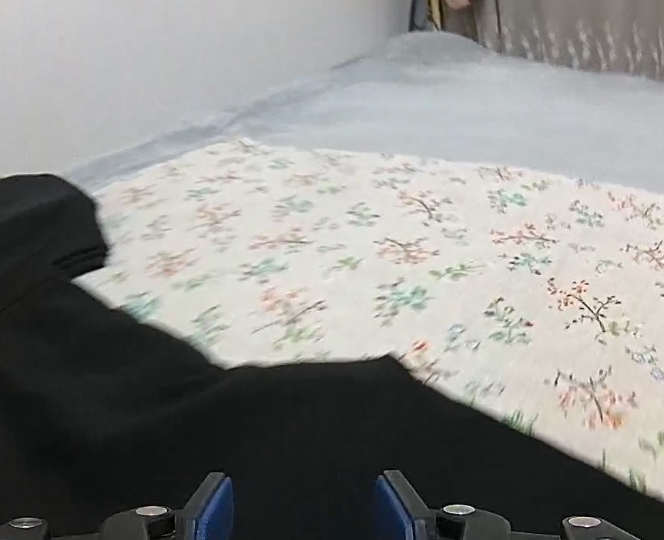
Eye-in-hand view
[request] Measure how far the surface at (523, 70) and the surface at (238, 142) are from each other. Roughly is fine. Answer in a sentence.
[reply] Measured point to point, the surface at (523, 70) and the surface at (238, 142) are 686 mm apart.
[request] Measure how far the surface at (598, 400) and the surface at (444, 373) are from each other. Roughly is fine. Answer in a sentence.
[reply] Measured point to point, the surface at (598, 400) and the surface at (444, 373) are 92 mm apart.
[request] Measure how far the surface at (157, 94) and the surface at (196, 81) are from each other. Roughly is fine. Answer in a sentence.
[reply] Measured point to point, the surface at (157, 94) and the surface at (196, 81) are 145 mm apart.
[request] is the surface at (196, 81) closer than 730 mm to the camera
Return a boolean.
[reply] False
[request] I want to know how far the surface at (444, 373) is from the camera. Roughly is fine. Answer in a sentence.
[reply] The distance between the lens and the surface at (444, 373) is 329 mm.
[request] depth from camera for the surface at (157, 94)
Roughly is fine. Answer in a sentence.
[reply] In camera coordinates, the surface at (157, 94) has a depth of 1562 mm.
